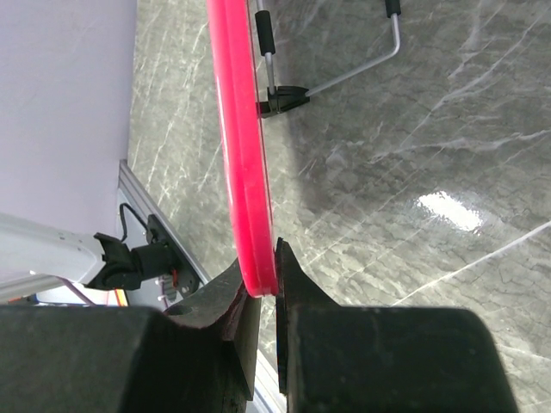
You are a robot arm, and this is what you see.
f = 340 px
**Which is the more distant of the spot at (523,155) and the spot at (176,220)?**
spot at (176,220)

